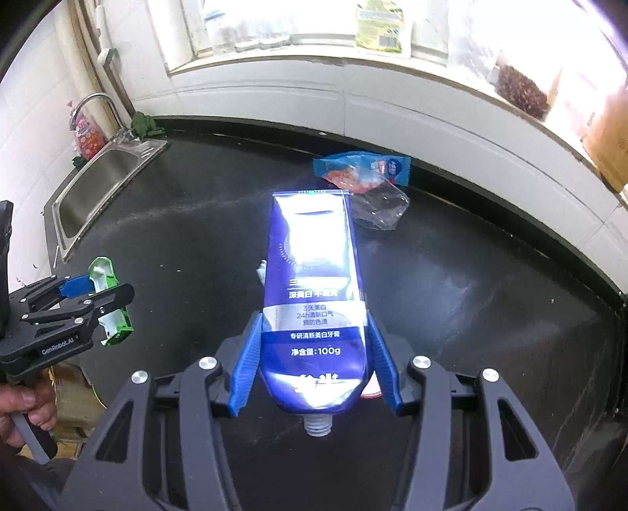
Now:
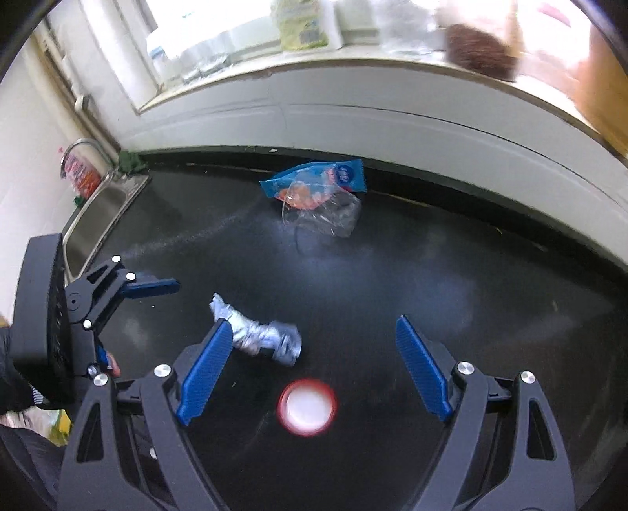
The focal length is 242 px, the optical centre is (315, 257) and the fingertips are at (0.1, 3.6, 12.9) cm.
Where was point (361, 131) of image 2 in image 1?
[414, 133]
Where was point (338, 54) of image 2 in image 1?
[410, 63]
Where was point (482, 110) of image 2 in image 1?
[517, 138]
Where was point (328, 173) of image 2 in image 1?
[379, 164]
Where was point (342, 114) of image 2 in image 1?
[400, 114]
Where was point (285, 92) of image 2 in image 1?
[351, 83]
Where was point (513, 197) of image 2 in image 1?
[527, 209]
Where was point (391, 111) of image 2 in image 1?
[444, 121]
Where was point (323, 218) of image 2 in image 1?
[367, 204]
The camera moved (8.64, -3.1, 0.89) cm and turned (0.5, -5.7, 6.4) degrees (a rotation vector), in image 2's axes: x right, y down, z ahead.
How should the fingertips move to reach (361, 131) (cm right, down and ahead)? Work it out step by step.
Same point in image 1: (414, 133)
Lens distortion: too large to triangulate
Depth by eye ≈ 25.4 cm
Right of the camera ≈ 5.4 cm
Down from the camera ≈ -14.9 cm
From the fingertips = (right, down, depth) - fingertips = (5.4, -14.9, 25.4) - (0.1, 3.6, 12.9) = (5.3, -18.5, 12.5) cm
Would closing now pinch that exact spot? no
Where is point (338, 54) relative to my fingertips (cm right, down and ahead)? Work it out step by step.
Same point in image 1: (410, 63)
Lens distortion: too large to triangulate
Depth by eye ≈ 19.3 cm
Right of the camera ≈ 2.5 cm
Down from the camera ≈ -22.2 cm
From the fingertips = (right, down, depth) - fingertips = (2.5, -22.2, 19.3) - (0.1, 3.6, 12.9) = (2.4, -25.8, 6.4) cm
Would closing now pinch that exact spot? no
